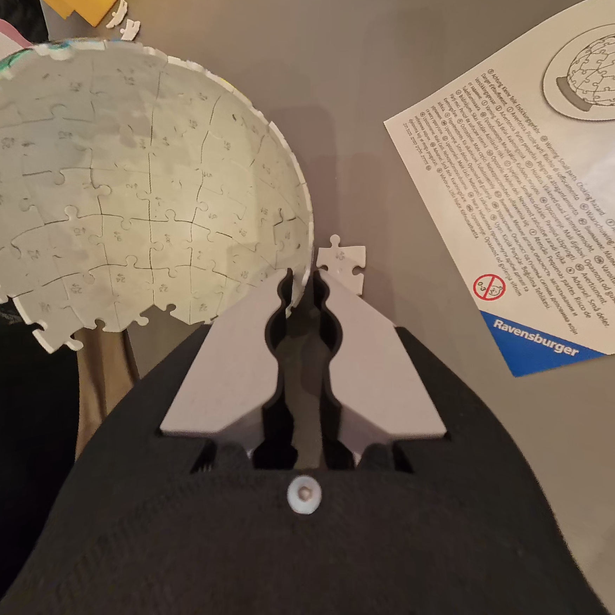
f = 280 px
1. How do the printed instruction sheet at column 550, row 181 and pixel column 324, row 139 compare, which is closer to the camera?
The printed instruction sheet at column 550, row 181.
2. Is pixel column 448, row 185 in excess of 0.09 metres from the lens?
Yes.
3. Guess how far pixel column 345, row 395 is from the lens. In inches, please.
2.9 inches.
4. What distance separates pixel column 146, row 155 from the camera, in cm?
13.5 centimetres.
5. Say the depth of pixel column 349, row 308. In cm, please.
10.4 centimetres.
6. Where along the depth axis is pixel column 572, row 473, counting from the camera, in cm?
10.4 centimetres.
